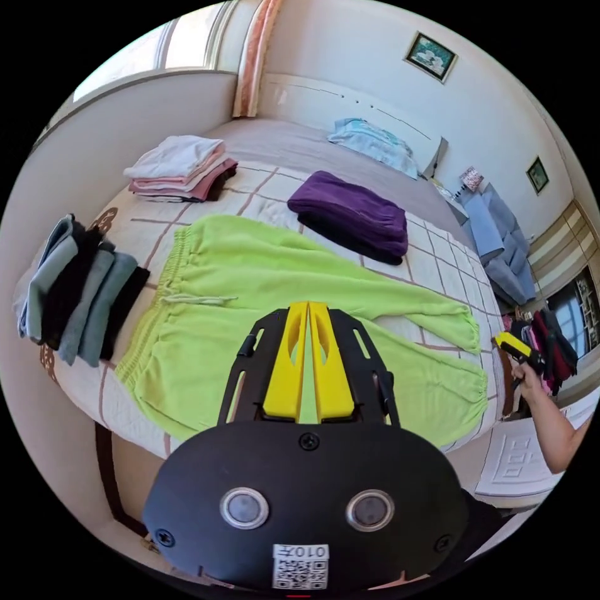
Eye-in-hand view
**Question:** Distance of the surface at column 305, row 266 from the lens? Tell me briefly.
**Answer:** The surface at column 305, row 266 appears at a camera distance of 410mm.

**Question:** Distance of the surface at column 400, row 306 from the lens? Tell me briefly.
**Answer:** The surface at column 400, row 306 appears at a camera distance of 431mm.

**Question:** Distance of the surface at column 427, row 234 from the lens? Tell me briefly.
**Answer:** The surface at column 427, row 234 appears at a camera distance of 705mm.

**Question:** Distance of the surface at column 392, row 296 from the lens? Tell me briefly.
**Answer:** The surface at column 392, row 296 appears at a camera distance of 431mm.

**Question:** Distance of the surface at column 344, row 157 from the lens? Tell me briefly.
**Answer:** The surface at column 344, row 157 appears at a camera distance of 949mm.

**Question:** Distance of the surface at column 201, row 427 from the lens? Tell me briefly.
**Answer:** The surface at column 201, row 427 appears at a camera distance of 226mm.

